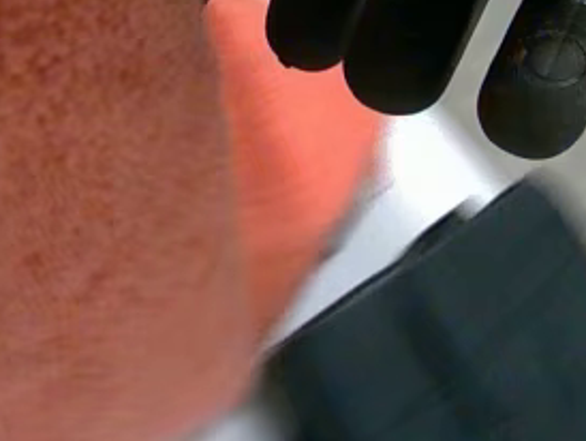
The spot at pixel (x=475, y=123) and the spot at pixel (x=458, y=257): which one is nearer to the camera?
The spot at pixel (x=458, y=257).

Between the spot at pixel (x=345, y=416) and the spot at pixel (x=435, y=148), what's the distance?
35.0 centimeters.

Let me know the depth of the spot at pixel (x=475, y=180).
58.3 centimeters.

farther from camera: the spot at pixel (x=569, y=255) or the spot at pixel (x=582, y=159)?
The spot at pixel (x=582, y=159).

